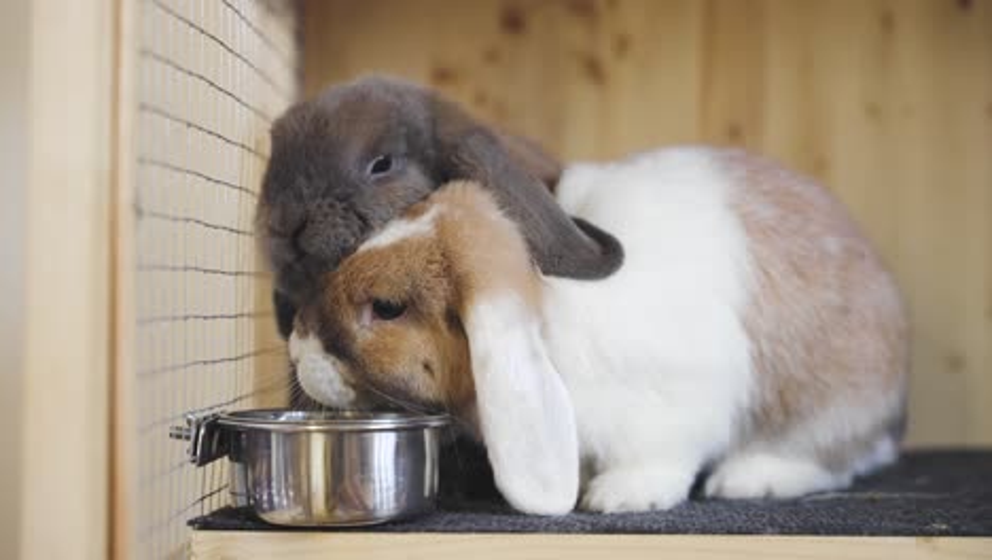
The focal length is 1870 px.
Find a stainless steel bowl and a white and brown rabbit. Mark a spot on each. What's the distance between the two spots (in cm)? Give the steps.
Stainless steel bowl: at (327, 463), depth ≈ 85.4 cm
White and brown rabbit: at (630, 344), depth ≈ 94.9 cm
Gap in the image plane ≈ 15.4 cm
Depth gap = 94.9 - 85.4 = 9.5 cm
Distance = sqrt(gap in the image plane^2 + depth gap^2) = sqrt(15.4^2 + 9.5^2) = 18.1 cm
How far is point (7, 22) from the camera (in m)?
1.115
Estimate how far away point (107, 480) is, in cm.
80.8
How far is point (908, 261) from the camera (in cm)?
124.7
